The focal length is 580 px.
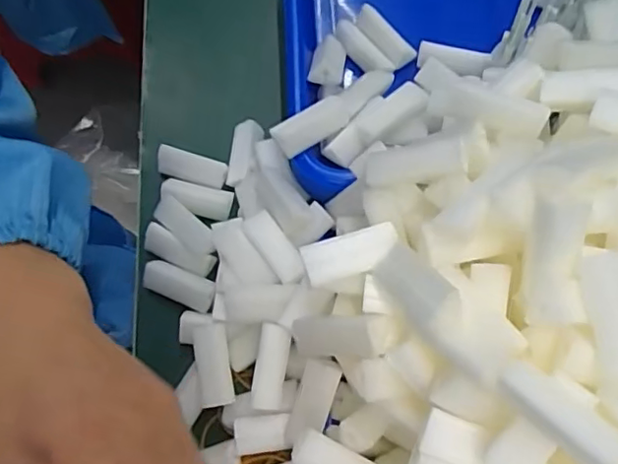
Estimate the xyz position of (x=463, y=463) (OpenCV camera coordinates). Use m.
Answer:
(0.061, 0.092, 0.225)

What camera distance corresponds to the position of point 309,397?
0.995 feet

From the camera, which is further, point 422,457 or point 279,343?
point 279,343

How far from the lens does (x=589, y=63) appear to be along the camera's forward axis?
0.28 m

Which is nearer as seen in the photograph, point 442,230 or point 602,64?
point 442,230

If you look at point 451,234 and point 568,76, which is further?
point 568,76

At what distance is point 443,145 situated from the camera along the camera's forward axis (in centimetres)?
27.5

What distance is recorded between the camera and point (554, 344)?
22.4 centimetres

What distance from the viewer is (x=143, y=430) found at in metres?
0.22

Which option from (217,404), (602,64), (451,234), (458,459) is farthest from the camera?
(217,404)

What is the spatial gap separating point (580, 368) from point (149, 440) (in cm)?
16.2

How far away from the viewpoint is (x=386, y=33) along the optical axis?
391 mm

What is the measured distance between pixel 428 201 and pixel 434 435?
0.347 ft

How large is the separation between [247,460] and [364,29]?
10.97 inches

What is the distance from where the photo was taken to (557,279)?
0.22 m

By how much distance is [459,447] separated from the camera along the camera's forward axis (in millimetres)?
226

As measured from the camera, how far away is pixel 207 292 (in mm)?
350

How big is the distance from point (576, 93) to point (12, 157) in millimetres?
278

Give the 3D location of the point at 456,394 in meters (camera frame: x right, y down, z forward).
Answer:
(0.059, 0.065, 0.229)

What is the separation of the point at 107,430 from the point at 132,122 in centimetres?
83.1

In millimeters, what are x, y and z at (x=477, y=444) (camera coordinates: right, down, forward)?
(67, 84, 226)

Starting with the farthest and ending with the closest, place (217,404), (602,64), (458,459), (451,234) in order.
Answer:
(217,404)
(602,64)
(451,234)
(458,459)

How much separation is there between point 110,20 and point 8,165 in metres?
0.86
